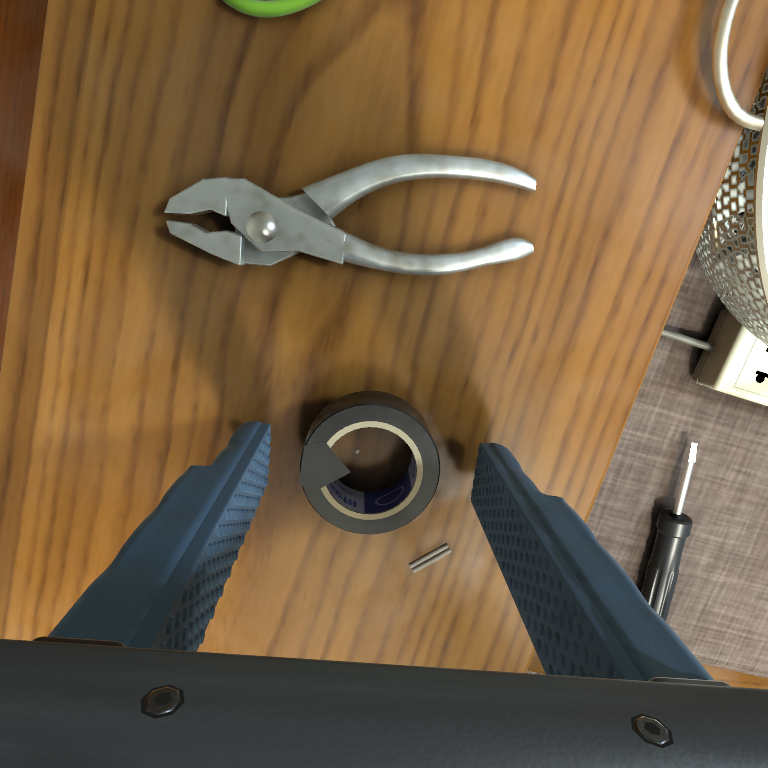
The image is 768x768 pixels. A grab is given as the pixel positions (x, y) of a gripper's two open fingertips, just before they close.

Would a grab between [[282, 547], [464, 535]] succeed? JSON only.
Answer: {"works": false, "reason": "slips"}

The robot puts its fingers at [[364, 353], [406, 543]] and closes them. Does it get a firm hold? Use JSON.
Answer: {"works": true}

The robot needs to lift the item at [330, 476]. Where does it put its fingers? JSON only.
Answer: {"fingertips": [[275, 460], [464, 451]]}

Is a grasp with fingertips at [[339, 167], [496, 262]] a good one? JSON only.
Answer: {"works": false, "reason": "too_narrow"}

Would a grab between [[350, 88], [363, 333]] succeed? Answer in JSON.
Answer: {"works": true}

